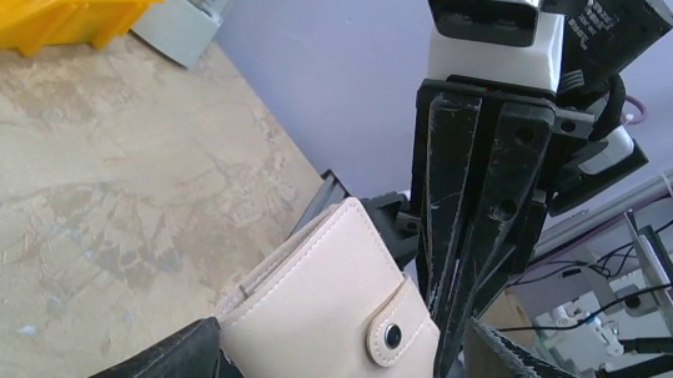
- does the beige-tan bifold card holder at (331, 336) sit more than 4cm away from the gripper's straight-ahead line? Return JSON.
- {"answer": false}
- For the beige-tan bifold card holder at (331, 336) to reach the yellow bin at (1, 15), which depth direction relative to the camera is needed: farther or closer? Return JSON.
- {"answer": "farther"}
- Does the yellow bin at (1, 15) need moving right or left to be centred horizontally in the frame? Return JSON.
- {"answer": "right"}
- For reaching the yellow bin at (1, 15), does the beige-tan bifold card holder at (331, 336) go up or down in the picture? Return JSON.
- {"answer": "up"}
